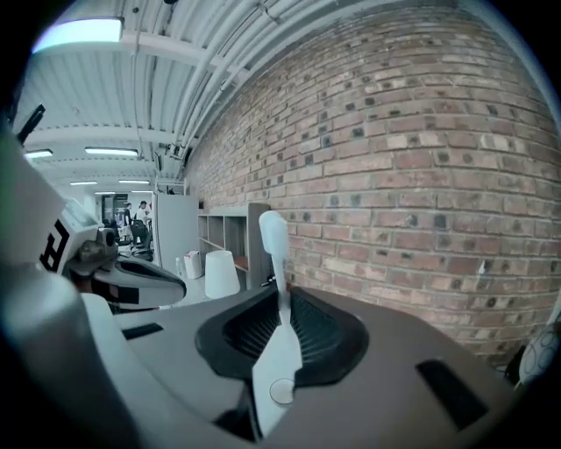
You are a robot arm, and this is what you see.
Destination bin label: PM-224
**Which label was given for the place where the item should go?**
PM-224

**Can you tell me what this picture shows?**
It is a wide-angle view from a robot's wrist or gripper in a long indoor workspace, with a brick wall on the right, pipes and lights overhead, and people in the distance.

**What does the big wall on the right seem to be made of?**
It seems to be made of reddish-brown bricks.

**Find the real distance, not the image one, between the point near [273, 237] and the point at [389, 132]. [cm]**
My estimate is 49.9 cm.

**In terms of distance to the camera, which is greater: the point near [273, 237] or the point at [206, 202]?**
It's the point at [206, 202].

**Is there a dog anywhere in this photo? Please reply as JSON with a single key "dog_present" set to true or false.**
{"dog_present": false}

